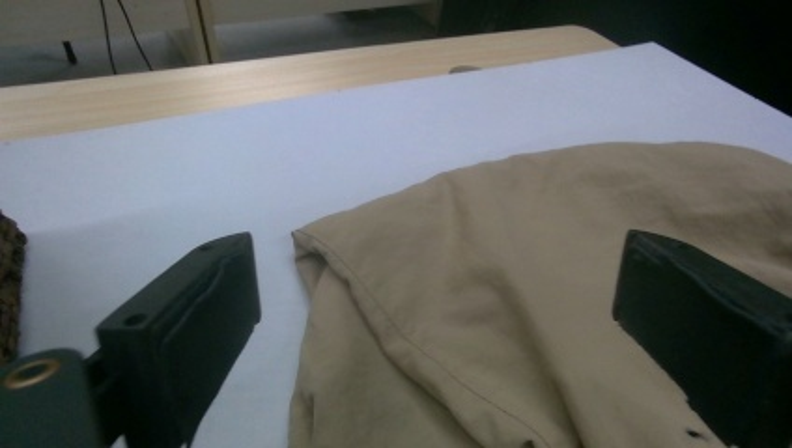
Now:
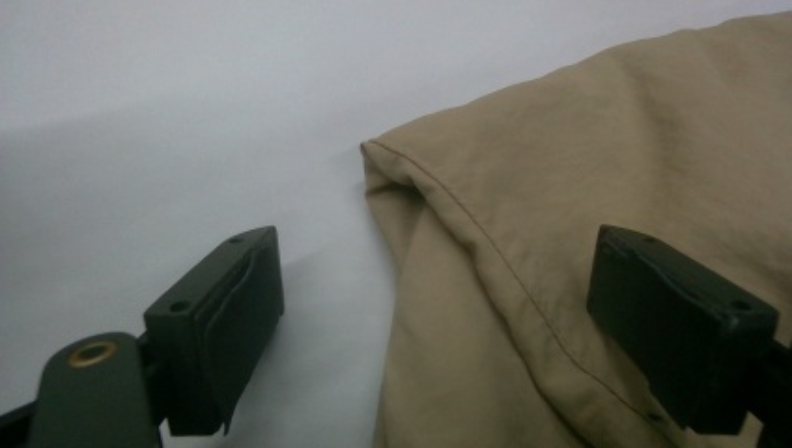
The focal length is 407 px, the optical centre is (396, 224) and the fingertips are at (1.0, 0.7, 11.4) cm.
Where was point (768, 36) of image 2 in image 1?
[531, 167]
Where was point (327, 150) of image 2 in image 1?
[270, 235]
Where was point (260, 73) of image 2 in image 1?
[227, 189]
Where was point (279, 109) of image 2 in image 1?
[240, 211]
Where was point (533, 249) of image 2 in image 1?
[394, 291]
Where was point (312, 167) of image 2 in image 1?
[261, 246]
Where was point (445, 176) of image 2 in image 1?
[333, 246]
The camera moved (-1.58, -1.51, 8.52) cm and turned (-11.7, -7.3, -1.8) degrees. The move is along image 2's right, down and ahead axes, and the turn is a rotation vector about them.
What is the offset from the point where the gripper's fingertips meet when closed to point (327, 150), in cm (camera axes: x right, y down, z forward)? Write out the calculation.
Same point in image 1: (270, 235)
Lens distortion: small
Without the rotation = (270, 235) rotated by (11.7, 7.3, 1.8) degrees = (325, 149)
Parallax in x = 325 - 327 = -2 px, too small to triangulate
Depth ≈ 12.8 cm
Right of the camera = (x - centre x) · depth / focal length = (327 - 396) · 12.8 / 407 = -2.2 cm
Down from the camera = (y - centre y) · depth / focal length = (150 - 224) · 12.8 / 407 = -2.3 cm
Offset = (right, down, depth) - fingertips = (-2.2, -2.3, 12.8) - (1.0, 0.7, 11.4) = (-3.2, -3.0, 1.4) cm
Would closing now pinch that exact spot? no
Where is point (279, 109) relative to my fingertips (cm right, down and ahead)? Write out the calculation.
Same point in image 1: (240, 211)
Lens distortion: small
Without the rotation = (240, 211) rotated by (11.7, 7.3, 1.8) degrees = (295, 124)
Parallax in x = 295 - 279 = 16 px
Pixels from centre = 295 - 396 = -101 px
Depth = (focal length · move right - pixels from centre · move ahead) / parallax = (407 · (-1.58) - (-101) · 8.52) / 16 = (-643.06 - (-860.52)) / 16 = 217.46 / 16 = 13.6 cm
Right of the camera = (x - centre x) · depth / focal length = (279 - 396) · 13.6 / 407 = -3.9 cm
Down from the camera = (y - centre y) · depth / focal length = (109 - 224) · 13.6 / 407 = -3.8 cm
Offset = (right, down, depth) - fingertips = (-3.9, -3.8, 13.6) - (1.0, 0.7, 11.4) = (-4.9, -4.5, 2.2) cm
Would closing now pinch that exact spot? no
